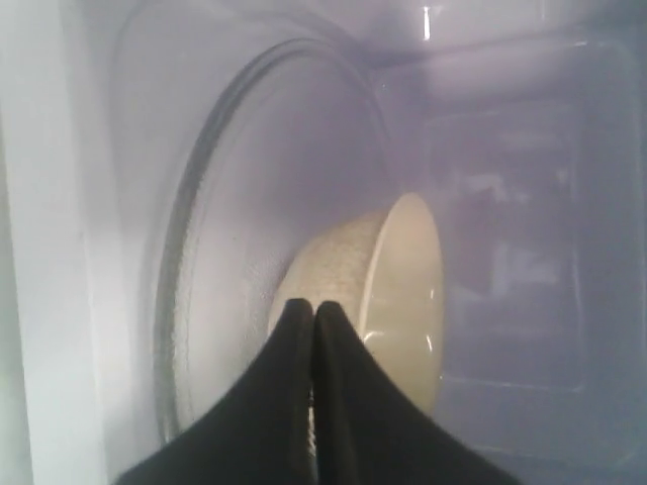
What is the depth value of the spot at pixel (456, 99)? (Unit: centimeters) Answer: Roughly 39.6 cm.
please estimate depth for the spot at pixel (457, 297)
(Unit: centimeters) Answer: Roughly 40.9 cm.
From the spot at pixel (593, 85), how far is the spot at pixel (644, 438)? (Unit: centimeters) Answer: Roughly 24.0 cm.
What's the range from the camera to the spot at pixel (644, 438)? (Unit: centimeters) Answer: Roughly 33.6 cm.
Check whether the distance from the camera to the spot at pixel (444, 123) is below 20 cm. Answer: No.
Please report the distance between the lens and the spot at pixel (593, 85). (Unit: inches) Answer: Roughly 13.5 in.
